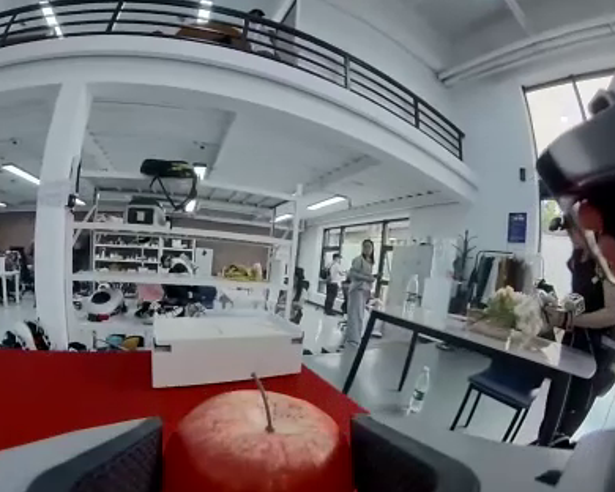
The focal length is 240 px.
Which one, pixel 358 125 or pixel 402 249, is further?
pixel 402 249

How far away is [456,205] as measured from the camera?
4.27 metres

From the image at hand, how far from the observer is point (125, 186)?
6.280ft

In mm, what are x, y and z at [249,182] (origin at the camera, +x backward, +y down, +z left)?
(-4813, -1329, 1128)

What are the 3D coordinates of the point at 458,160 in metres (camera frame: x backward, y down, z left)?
(-3.614, -1.409, -2.362)

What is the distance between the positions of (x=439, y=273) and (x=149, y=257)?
701.5 centimetres

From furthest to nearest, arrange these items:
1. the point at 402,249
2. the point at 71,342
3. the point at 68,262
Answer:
the point at 402,249 > the point at 68,262 > the point at 71,342

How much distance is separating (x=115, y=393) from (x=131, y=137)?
151.44 inches

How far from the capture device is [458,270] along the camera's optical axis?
3.48m

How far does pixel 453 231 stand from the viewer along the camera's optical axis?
4.24 meters

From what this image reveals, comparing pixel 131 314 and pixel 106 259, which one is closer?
pixel 131 314

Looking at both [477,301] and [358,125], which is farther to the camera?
[477,301]

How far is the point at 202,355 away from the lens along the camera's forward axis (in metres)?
0.29

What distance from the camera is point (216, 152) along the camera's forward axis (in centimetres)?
353.3

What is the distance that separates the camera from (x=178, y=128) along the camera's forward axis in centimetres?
278.6

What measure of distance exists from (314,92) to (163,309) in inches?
97.93

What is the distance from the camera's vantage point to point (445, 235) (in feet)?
14.28

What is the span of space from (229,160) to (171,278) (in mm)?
2611

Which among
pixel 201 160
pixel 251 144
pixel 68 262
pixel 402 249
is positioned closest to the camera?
pixel 68 262

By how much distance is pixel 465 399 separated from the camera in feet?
3.94

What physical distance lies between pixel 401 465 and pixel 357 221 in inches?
245.80

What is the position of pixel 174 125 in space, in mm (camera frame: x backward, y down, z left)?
(-2714, -1638, 1608)

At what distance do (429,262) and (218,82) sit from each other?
13.152ft
